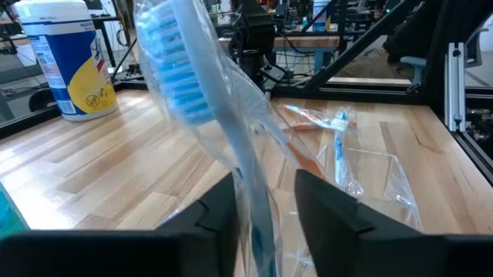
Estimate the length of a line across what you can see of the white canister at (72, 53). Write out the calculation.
Physical size ≈ 10.8 cm
Opposite edges: (42, 67), (98, 43)
Size in pixels = √((98 − 42)² + (67 − 43)²) = 61 px
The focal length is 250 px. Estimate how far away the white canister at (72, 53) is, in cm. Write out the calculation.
Distance from the camera = focal length × physical size / size in pixels = 250 × 10.8 / 61 = 44.3 cm
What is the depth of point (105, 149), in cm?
39.7
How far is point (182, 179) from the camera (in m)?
0.318
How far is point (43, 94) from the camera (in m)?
0.547
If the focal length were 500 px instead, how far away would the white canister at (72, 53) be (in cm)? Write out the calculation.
Distance from the camera = focal length × physical size / size in pixels = 500 × 10.8 / 61 = 88.5 cm
